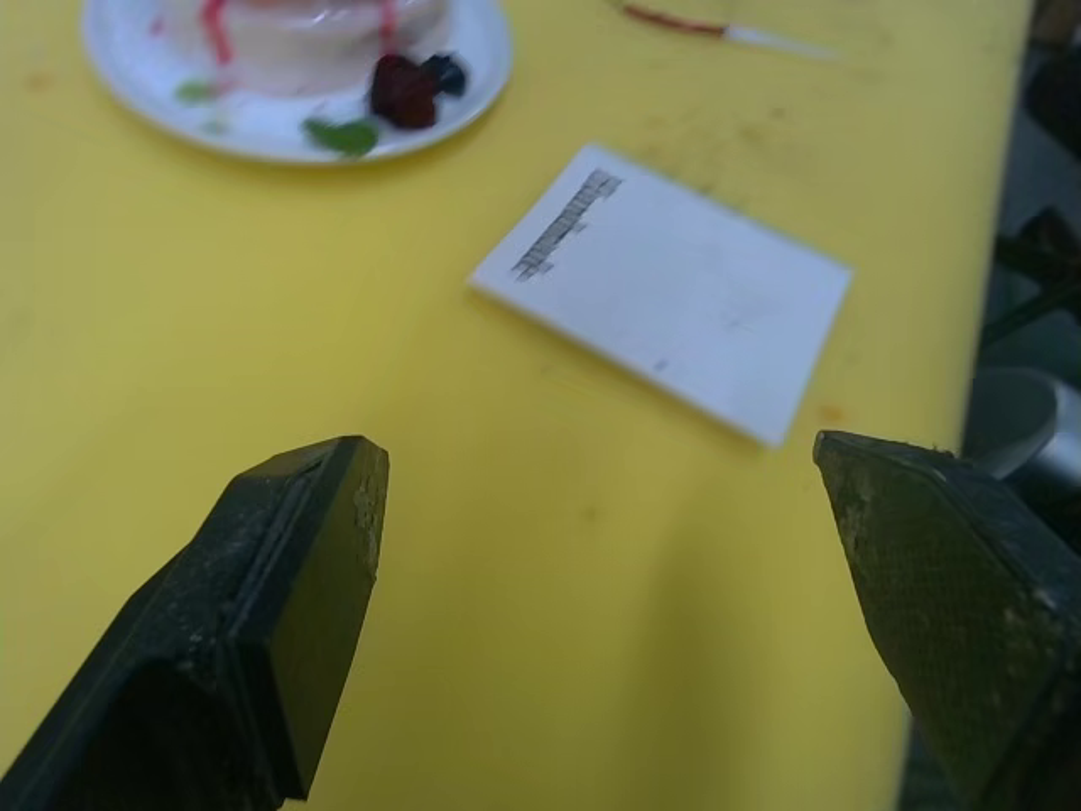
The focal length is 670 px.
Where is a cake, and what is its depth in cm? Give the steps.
Location: (272, 46)
Edges: (181, 48), (440, 48)
Size in the image = 440 − 181 = 259 px
Real size ≈ 7.4 cm
Depth = focal length × real size / size in the image = 670 × 7.4 / 259 = 19.1 cm
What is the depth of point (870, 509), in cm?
8.6
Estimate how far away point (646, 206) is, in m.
0.20
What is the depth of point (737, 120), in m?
0.25
